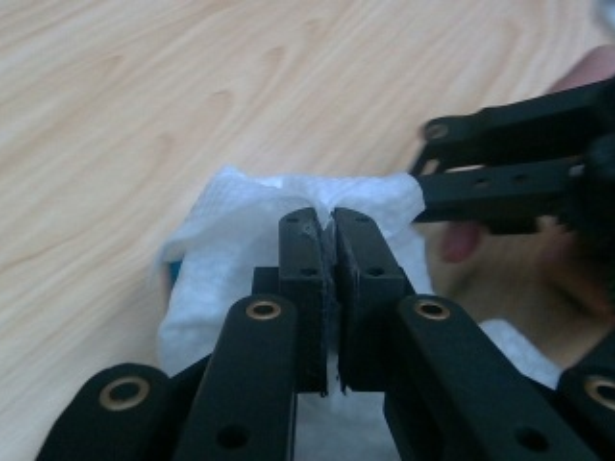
Would the spot at pixel (x=49, y=146) be farther from the viewpoint than the spot at pixel (x=314, y=29)?

no

Would the spot at pixel (x=237, y=237) be farther from the viewpoint than the spot at pixel (x=143, y=156)?

no

Would the spot at pixel (x=614, y=123) be farther from the viewpoint than the spot at pixel (x=24, y=218)?

no

